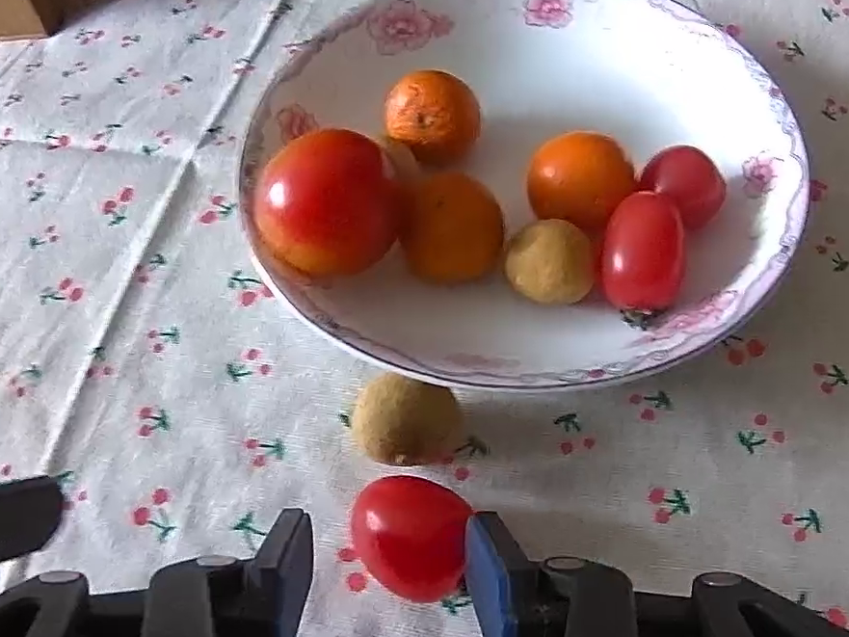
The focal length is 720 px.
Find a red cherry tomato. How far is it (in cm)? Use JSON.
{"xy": [405, 520], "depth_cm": 15.1}
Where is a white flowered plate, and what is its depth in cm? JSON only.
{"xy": [554, 51], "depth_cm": 25.9}
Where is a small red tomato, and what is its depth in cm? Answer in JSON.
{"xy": [682, 172], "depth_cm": 19.8}
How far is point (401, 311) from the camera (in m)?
0.211
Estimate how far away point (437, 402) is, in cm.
19.0
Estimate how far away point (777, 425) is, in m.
0.190
